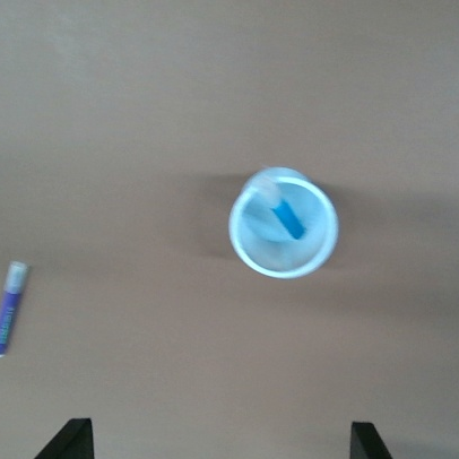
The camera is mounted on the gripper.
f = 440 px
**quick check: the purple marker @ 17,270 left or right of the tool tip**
The answer is left.

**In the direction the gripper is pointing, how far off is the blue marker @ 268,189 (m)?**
About 0.219 m.

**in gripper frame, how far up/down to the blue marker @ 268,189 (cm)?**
It's 10.6 cm up.

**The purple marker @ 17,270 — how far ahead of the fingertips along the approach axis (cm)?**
Estimated 34.4 cm.

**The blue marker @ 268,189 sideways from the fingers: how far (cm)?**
Something like 2.4 cm to the right.

